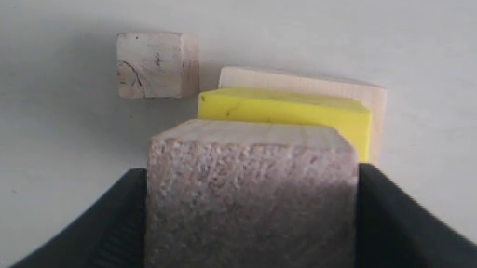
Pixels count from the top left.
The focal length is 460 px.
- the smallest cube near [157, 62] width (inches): 2
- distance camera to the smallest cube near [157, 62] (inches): 11
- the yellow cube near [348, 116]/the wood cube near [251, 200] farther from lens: yellow cube
